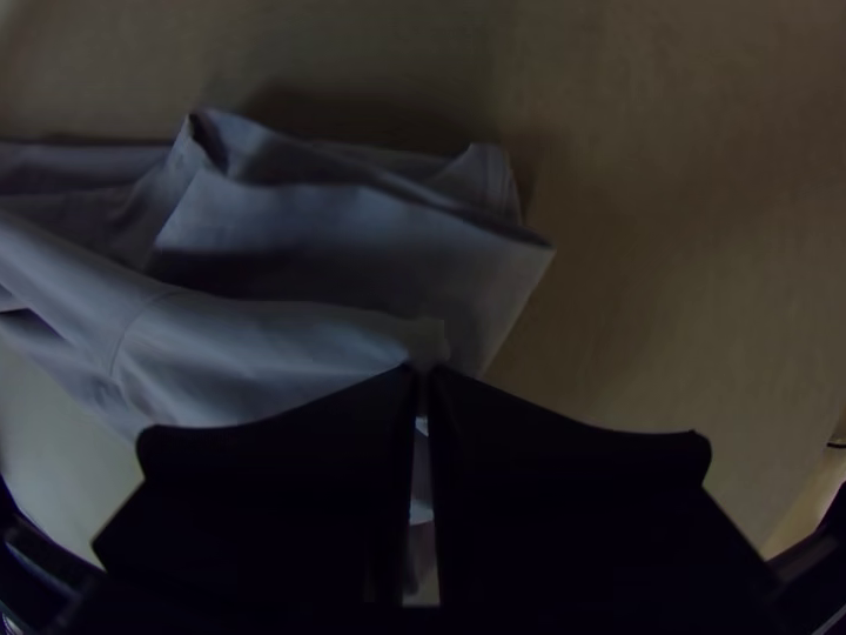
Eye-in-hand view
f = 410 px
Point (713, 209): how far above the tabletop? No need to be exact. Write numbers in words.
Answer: zero centimetres
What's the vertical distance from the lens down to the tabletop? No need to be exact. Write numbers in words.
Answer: sixteen centimetres
